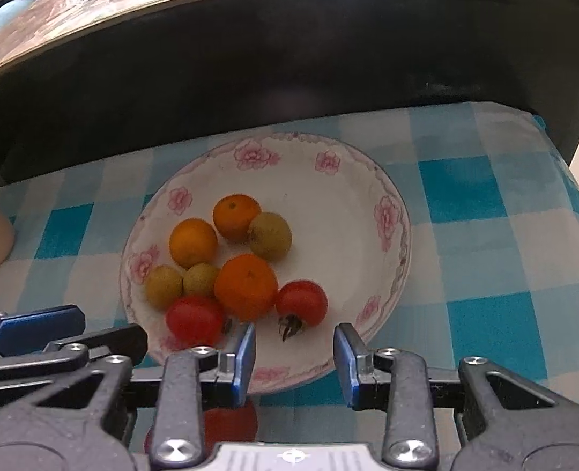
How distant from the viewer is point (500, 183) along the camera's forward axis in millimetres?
261

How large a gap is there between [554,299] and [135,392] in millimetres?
236

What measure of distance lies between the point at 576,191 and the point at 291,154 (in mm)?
229

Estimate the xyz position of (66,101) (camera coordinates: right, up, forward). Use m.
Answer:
(-0.196, 0.118, 0.297)

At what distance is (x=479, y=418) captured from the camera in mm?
65

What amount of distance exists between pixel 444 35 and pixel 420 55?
0.025 m

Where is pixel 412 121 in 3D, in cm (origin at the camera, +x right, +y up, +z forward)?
(9.9, 9.2, 30.2)

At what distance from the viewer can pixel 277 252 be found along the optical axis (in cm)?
24.4

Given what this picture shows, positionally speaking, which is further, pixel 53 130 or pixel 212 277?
pixel 53 130

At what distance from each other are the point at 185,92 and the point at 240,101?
0.150ft

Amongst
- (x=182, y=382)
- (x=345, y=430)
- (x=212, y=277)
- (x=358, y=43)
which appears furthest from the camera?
(x=358, y=43)

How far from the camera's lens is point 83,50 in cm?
25.1

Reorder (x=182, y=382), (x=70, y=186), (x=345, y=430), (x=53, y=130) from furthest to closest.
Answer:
(x=70, y=186), (x=53, y=130), (x=345, y=430), (x=182, y=382)

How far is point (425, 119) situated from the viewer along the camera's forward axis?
11.81 inches

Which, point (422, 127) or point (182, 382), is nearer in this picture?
point (182, 382)

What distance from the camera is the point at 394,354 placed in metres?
0.100

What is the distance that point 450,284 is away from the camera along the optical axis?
231 mm

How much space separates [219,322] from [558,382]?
0.201 meters

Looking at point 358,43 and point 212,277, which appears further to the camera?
point 358,43

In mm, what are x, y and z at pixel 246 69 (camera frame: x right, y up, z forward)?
(-32, 125, 281)

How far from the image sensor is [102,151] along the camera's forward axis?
0.353 m

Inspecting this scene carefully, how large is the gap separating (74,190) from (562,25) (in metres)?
0.458

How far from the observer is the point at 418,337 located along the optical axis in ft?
0.714
